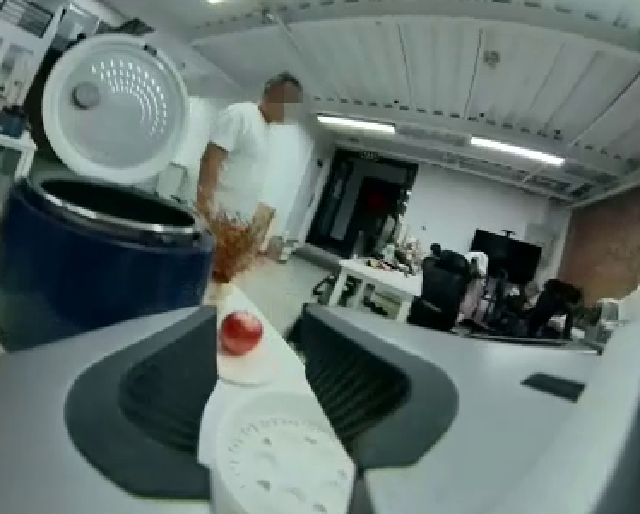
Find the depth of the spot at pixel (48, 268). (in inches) 5.8 in
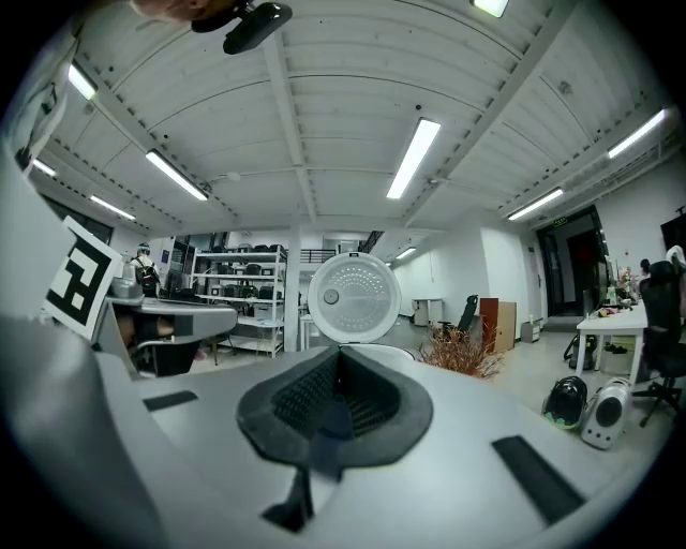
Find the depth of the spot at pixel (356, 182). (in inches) 93.8 in
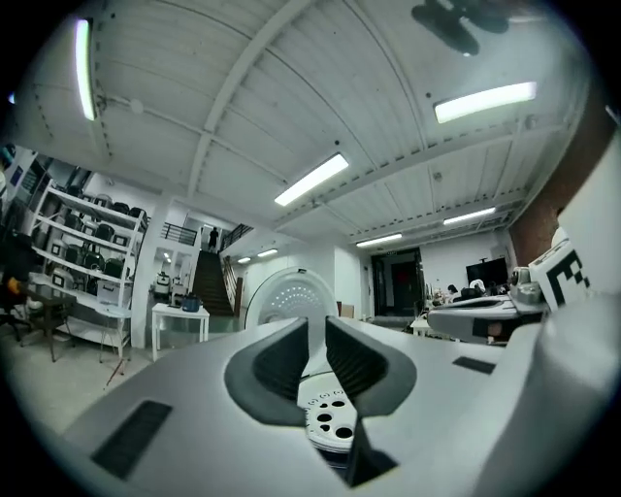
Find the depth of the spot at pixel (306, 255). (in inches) 168.3 in
